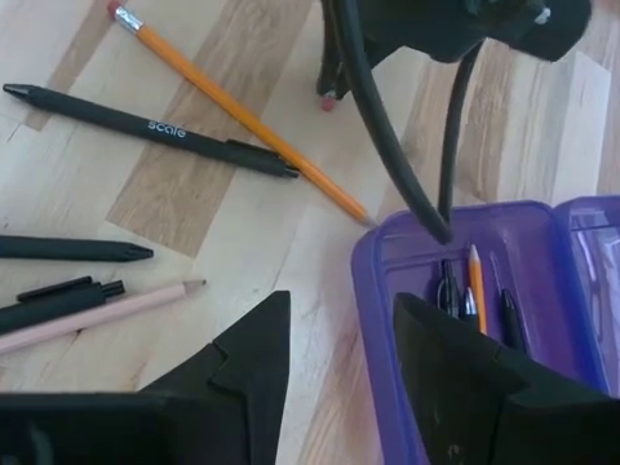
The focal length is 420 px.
Input: Find the depth of the box @ (496,322).
A) 513 millimeters
B) 978 millimeters
C) 269 millimeters
Output: C
Input: How far is the spot at (239,339) from where the picture was taken?
A) 26 millimeters
B) 53 millimeters
C) 37 millimeters
D) 76 millimeters
Output: D
Input: the camera and the spot at (26,335) more than 400 millimeters apart?
A) No
B) Yes
Output: A
Input: How much farther from the viewer is the spot at (411,266) than the spot at (91,109)?
A) 56 millimeters
B) 21 millimeters
C) 35 millimeters
Output: A
Input: please estimate depth for the spot at (388,432)
A) 447 millimeters
B) 212 millimeters
Output: B
Input: Which one is deeper in the image, the spot at (175,178) or the spot at (256,32)?
A) the spot at (256,32)
B) the spot at (175,178)
Output: A
Input: Estimate how far the spot at (91,109) lies from the box @ (496,322) in the physical scene.
A) 509 millimeters
B) 263 millimeters
C) 136 millimeters
D) 985 millimeters
Output: B
